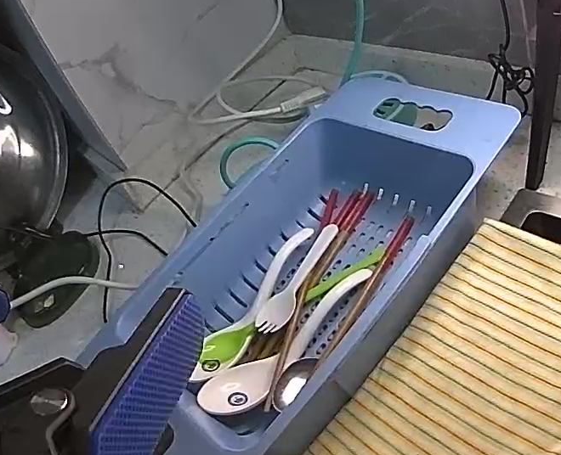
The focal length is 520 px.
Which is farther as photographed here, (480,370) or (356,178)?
(356,178)

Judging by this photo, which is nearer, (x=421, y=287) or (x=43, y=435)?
(x=43, y=435)

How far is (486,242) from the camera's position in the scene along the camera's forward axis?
358mm

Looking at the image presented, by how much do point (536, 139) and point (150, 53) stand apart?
0.43 meters

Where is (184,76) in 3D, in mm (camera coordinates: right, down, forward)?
(-122, -180, 624)

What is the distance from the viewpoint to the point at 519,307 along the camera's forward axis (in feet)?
1.05

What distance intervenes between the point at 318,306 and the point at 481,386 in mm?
141

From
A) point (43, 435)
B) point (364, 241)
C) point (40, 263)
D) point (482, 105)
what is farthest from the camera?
point (40, 263)

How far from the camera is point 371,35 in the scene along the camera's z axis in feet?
1.93

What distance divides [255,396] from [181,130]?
0.38m

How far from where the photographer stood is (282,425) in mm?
288

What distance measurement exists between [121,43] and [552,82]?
1.484ft

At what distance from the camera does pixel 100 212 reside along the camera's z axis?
0.66 m

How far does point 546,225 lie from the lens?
391mm

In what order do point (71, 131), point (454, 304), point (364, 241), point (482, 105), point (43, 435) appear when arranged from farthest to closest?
point (71, 131), point (364, 241), point (482, 105), point (454, 304), point (43, 435)

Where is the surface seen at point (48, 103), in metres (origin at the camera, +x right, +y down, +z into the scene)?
(-0.328, -0.156, 0.666)

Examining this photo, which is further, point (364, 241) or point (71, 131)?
point (71, 131)

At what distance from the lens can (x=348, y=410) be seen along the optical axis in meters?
0.33

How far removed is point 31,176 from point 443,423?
600 mm

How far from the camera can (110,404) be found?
0.09 metres

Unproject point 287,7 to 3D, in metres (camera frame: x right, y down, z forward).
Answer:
(0.003, -0.291, 0.659)

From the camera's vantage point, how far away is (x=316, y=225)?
19.09 inches

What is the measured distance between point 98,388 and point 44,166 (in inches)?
26.10
